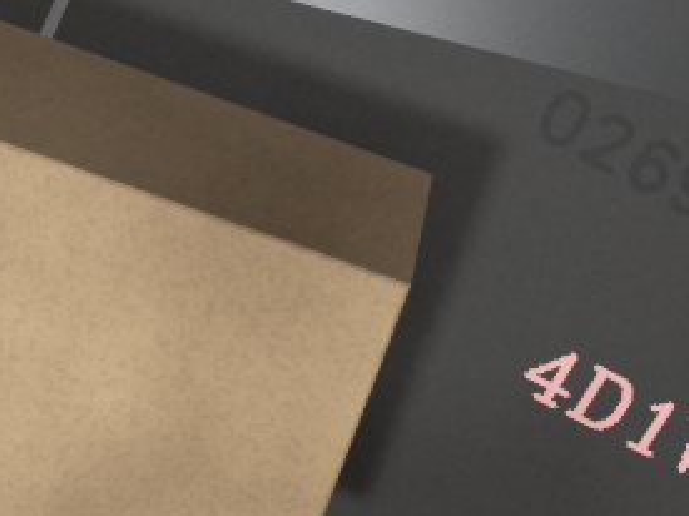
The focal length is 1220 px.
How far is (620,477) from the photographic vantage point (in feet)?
1.32

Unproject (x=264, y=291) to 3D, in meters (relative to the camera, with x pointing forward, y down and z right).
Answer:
(0.296, 0.008, -0.019)

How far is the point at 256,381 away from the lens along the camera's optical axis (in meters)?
0.30

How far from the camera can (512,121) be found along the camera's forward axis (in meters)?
0.36

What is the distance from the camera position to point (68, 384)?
12.28 inches

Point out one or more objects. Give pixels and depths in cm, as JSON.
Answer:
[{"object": "box", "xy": [58, 316], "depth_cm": 30.5}]

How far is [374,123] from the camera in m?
0.37

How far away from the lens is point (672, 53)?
13.81 inches

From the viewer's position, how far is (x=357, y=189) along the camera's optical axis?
0.34 metres

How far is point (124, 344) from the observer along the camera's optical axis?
0.31m
